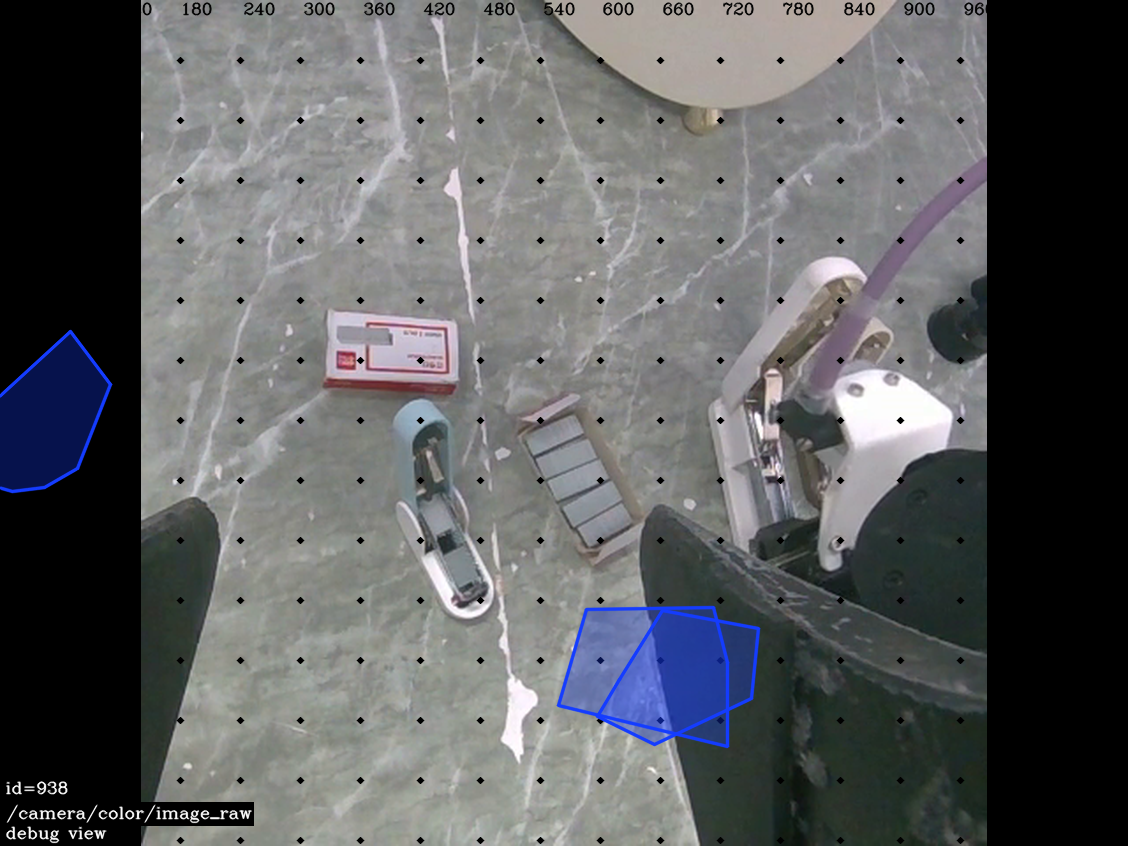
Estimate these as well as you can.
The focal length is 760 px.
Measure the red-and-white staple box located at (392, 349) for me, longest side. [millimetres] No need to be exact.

67

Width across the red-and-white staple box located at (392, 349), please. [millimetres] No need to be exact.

39

